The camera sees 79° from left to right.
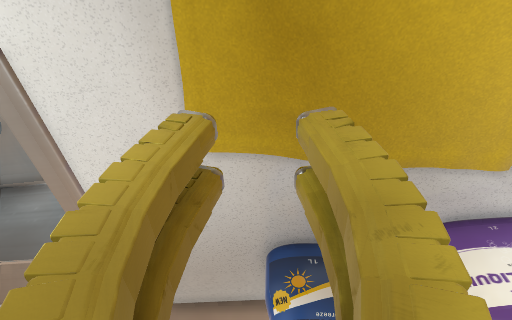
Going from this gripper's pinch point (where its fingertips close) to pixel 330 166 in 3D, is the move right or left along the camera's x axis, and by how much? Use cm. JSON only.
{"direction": "right", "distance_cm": 2.4}

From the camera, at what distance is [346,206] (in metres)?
0.087

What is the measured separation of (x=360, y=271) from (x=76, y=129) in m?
0.321

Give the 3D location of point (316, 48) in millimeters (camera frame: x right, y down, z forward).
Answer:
(50, -91, 253)

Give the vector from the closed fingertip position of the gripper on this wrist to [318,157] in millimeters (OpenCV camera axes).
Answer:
(22, 1, -34)

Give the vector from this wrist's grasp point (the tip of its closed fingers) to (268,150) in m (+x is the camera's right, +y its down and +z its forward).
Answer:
(0.012, -0.008, 0.162)

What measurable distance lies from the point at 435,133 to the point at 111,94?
1.005 ft

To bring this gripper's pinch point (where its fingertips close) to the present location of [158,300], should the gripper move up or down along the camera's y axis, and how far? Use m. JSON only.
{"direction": "down", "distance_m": 0.046}

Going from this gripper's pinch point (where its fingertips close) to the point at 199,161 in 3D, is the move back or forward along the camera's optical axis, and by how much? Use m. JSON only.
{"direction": "back", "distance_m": 0.021}

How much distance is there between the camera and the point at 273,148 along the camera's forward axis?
0.307 metres

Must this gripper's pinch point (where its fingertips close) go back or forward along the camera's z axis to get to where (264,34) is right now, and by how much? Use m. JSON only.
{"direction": "forward", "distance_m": 0.102}

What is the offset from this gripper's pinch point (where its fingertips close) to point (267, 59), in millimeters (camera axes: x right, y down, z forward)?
(9, -83, 113)

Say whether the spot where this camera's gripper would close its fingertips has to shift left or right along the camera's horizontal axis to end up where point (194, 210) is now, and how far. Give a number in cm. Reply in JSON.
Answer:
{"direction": "left", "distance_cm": 2.7}

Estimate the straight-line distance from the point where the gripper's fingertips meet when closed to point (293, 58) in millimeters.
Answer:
142

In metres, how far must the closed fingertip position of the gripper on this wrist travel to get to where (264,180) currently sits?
0.192

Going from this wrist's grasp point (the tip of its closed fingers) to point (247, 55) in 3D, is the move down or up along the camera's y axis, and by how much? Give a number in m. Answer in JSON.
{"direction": "up", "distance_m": 0.086}

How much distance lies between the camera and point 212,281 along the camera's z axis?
443 mm

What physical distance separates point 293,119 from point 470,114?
0.523ft

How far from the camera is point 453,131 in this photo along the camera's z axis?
0.951ft

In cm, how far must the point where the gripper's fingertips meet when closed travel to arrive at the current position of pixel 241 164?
18.0
